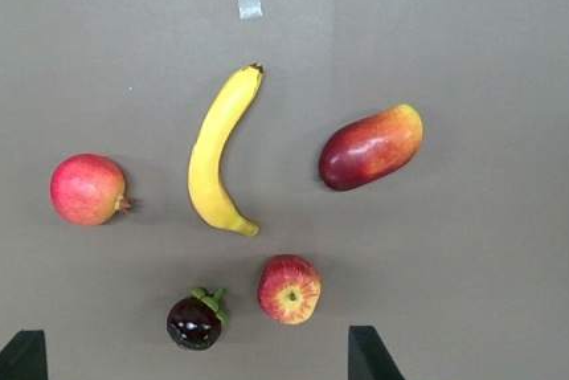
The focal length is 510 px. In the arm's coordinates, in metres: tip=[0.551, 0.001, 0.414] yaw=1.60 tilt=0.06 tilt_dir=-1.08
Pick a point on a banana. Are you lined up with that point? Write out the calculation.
Banana: at (218, 152)
Spot straight below the gripper: (243, 158)
Offset right in the picture ≈ -0.026 m
Offset up in the picture ≈ 0.011 m
Picture right, in the arm's axes = (cos(yaw), sin(yaw)) = (cos(1.60), sin(1.60)) = (-0.029, 1.000)
Picture up, in the arm's axes = (-sin(yaw), cos(yaw)) = (-1.000, -0.029)
Move = offset right · picture right + offset up · picture up = -0.026 · (-0.029, 1.000) + 0.011 · (-1.000, -0.029) = (-0.010, -0.026) m
Goal = tip + move = (0.551, 0.001) + (-0.010, -0.026) = (0.541, -0.025) m
Distance to move = √((-0.010)² + (-0.026)²) = 0.028 m
Lined up (within 0.02 m)? 0.028 ≥ 0.02, so no
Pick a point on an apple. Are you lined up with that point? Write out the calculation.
Apple: at (291, 289)
Spot straight below the gripper: (243, 158)
Offset right in the picture ≈ 0.050 m
Offset up in the picture ≈ -0.130 m
Picture right, in the arm's axes = (cos(yaw), sin(yaw)) = (cos(1.60), sin(1.60)) = (-0.029, 1.000)
Picture up, in the arm's axes = (-sin(yaw), cos(yaw)) = (-1.000, -0.029)
Move = offset right · picture right + offset up · picture up = 0.050 · (-0.029, 1.000) + (-0.130) · (-1.000, -0.029) = (0.129, 0.054) m
Goal = tip + move = (0.551, 0.001) + (0.129, 0.054) = (0.680, 0.055) m
Distance to move = √(0.129² + 0.054²) = 0.140 m
Lined up (within 0.02 m)? 0.140 ≥ 0.02, so no
